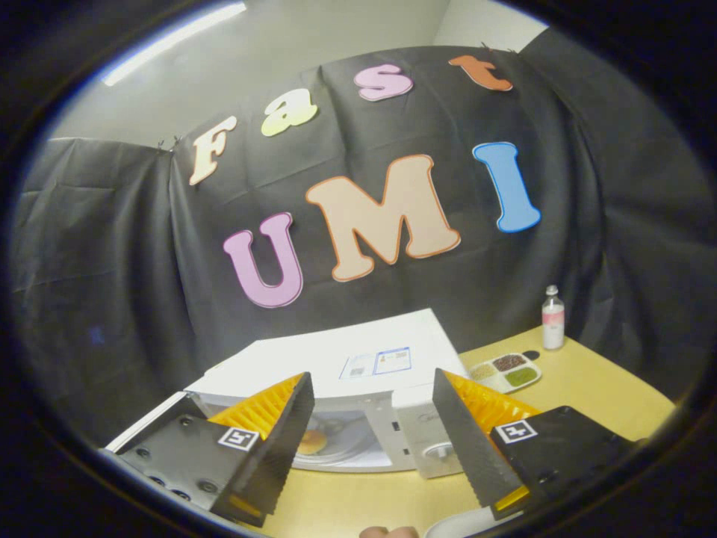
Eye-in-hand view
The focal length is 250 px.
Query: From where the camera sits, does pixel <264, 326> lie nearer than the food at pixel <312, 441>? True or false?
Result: false
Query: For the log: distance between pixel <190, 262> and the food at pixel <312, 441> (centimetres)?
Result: 83.4 centimetres
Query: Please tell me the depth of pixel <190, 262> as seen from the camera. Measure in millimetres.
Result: 781 millimetres
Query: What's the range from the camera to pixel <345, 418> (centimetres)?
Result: 39.9 centimetres
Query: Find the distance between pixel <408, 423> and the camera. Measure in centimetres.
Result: 19.0 centimetres
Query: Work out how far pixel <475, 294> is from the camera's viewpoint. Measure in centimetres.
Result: 60.6 centimetres
